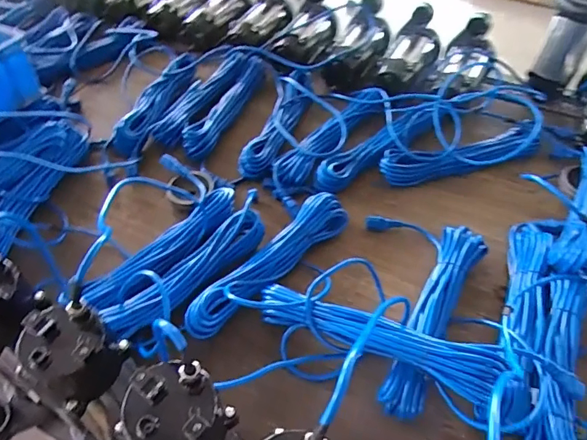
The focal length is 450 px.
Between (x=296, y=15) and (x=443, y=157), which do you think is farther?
(x=296, y=15)

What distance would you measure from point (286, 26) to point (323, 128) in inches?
18.26

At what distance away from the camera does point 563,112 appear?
43.76 inches

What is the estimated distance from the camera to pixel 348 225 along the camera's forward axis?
2.775 ft

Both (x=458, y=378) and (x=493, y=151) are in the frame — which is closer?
(x=458, y=378)

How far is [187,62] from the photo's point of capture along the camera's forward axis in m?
1.163

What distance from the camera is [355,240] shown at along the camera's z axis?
83.9 cm

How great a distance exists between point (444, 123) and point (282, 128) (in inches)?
13.44

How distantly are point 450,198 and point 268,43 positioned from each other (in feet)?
2.105

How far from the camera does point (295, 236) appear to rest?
2.523ft

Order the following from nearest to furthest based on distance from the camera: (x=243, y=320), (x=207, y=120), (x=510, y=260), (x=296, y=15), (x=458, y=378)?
(x=458, y=378), (x=243, y=320), (x=510, y=260), (x=207, y=120), (x=296, y=15)

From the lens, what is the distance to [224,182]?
0.891m

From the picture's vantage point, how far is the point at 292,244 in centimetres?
76.4

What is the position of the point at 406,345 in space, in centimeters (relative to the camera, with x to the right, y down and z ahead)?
(15.4, 17.2, 62.7)

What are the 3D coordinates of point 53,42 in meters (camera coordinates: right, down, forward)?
(-0.714, -0.528, 1.296)

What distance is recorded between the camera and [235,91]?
108.8 cm

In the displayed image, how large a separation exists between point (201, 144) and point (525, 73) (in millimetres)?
811

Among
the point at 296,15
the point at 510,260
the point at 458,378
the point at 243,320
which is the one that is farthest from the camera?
the point at 296,15

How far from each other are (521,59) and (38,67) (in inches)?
47.53

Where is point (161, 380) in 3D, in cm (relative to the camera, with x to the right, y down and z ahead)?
(-12.2, 14.8, 40.7)

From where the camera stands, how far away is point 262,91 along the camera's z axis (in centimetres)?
112.1

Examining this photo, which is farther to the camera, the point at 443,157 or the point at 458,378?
the point at 443,157

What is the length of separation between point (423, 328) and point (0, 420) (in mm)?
591
